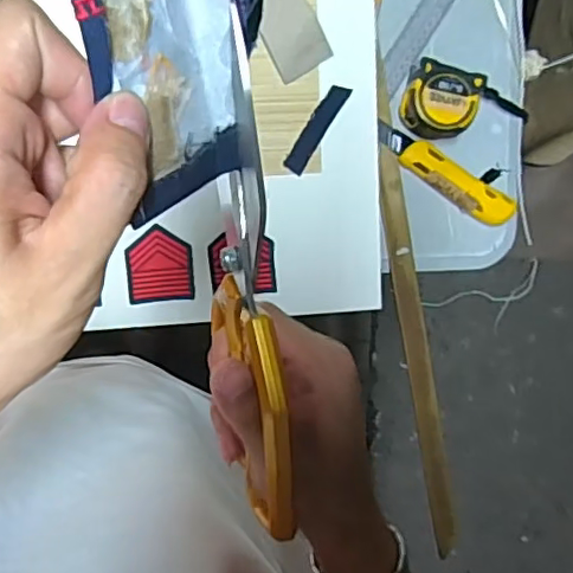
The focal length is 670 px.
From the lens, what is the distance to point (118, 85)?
0.199 metres

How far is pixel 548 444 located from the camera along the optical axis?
1.669 m

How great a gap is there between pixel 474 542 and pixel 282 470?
149.9 centimetres

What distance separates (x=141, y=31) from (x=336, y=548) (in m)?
0.254

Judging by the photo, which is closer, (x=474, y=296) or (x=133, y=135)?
(x=133, y=135)

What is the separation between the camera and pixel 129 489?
370 mm

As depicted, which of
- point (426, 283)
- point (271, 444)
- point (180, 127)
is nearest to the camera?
point (180, 127)

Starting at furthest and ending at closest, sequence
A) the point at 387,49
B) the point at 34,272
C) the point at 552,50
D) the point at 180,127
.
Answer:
1. the point at 552,50
2. the point at 387,49
3. the point at 180,127
4. the point at 34,272

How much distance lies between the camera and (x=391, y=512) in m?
1.499

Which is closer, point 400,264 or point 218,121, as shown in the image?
point 218,121

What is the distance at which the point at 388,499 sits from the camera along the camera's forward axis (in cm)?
149.9

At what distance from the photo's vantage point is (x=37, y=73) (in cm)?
18.0

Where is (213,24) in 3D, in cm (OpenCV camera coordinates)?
(-2.6, -9.1, 23.1)

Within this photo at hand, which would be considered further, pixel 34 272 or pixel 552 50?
pixel 552 50

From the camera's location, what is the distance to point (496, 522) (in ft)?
5.333

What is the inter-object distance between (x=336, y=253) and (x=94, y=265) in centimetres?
50.6

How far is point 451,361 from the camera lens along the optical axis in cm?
155.7

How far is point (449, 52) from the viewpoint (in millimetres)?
688

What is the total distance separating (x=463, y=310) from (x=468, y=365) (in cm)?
13.2

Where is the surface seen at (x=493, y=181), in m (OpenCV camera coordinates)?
(0.204, -0.107, 0.715)

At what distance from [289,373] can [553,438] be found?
59.95 inches

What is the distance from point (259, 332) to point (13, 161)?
130 mm

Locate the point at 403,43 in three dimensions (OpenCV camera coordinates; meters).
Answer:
(0.110, -0.239, 0.676)
